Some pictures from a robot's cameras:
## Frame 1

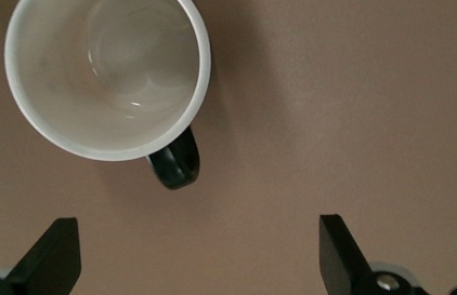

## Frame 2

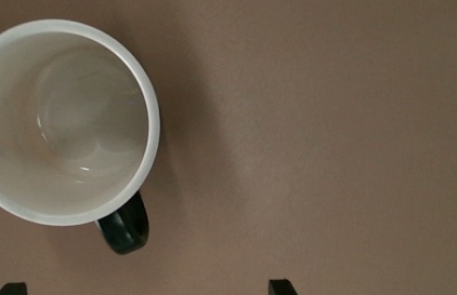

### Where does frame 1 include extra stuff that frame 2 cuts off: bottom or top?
bottom

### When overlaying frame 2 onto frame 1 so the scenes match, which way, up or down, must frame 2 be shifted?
up

